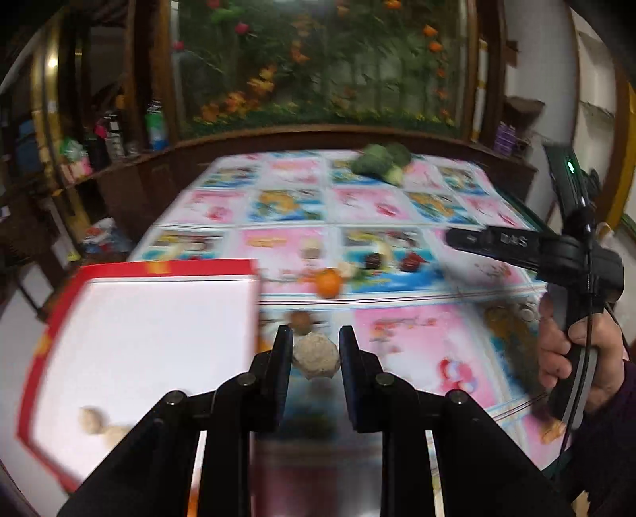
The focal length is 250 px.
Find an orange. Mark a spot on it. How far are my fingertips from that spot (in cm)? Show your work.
Where the fingertips would meet: pixel (315, 332), depth ≈ 13.1 cm
Orange: pixel (328, 280), depth ≈ 24.1 cm
Ahead = object depth − fingertip depth = 24.1 − 13.1 = 11.0 cm
Right of the fingertips ≈ 1.3 cm
Down from the fingertips ≈ -2.3 cm
Straight-line distance = √(ahead² + right² + down²) = √(11.0² + 1.3² + (-2.3)²) = 11.3 cm
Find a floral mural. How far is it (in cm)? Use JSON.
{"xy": [254, 63], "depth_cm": 93.8}
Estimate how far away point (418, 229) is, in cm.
35.2
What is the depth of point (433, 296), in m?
0.252
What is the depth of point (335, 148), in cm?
122.1
